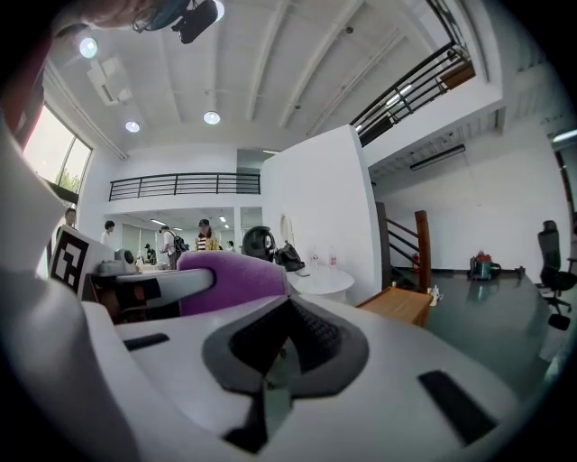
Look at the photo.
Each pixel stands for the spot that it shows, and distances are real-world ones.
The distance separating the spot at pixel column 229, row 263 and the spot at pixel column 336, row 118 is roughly 6.23 meters.
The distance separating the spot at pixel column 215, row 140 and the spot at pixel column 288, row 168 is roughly 4.01 meters.
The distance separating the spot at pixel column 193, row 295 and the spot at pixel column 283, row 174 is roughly 2.54 meters.
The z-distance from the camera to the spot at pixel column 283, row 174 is 2.40 meters.
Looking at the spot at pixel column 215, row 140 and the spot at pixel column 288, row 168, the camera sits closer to the spot at pixel column 288, row 168.
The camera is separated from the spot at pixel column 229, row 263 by 0.14 meters.
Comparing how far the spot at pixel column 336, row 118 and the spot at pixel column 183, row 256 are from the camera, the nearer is the spot at pixel column 183, row 256.
